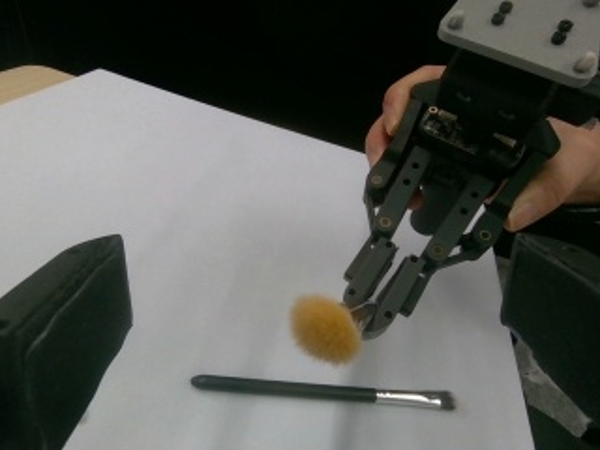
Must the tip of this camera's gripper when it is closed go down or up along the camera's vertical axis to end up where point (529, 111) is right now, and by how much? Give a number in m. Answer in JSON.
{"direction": "up", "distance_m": 0.052}

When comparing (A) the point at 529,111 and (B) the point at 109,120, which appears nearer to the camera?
(A) the point at 529,111

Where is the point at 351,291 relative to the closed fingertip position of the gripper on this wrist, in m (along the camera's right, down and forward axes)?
(0.019, 0.021, 0.061)

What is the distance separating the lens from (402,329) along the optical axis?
0.28 meters

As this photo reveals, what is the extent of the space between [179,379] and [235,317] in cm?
5.3

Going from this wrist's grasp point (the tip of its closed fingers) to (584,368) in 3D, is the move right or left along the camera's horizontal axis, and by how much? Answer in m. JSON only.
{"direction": "right", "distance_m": 0.045}

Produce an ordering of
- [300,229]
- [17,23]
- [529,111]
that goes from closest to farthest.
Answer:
[529,111] → [300,229] → [17,23]

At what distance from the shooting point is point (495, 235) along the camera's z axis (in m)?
0.18

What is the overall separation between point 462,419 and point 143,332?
19.0 cm

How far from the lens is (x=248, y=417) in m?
0.21

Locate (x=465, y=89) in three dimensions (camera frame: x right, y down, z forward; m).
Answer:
(0.067, -0.055, 0.169)

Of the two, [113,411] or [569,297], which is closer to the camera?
[569,297]

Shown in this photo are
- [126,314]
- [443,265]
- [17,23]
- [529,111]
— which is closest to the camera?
[126,314]

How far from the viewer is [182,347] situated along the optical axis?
228 millimetres

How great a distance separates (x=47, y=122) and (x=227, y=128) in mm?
181

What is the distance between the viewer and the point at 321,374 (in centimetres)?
23.9

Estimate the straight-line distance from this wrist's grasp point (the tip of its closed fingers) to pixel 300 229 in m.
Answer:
0.23

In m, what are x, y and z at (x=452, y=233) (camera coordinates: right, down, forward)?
(0.067, 0.004, 0.184)

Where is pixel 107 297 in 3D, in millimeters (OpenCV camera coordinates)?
(-37, 14, 76)

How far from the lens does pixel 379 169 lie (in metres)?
0.20

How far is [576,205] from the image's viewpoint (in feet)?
0.89

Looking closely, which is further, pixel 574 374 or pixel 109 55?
pixel 109 55

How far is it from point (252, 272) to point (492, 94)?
18.7cm

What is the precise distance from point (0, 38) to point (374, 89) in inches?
42.68

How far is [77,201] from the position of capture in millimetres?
302

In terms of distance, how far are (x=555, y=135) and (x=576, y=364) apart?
0.15 meters

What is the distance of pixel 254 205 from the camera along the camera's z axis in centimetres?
35.3
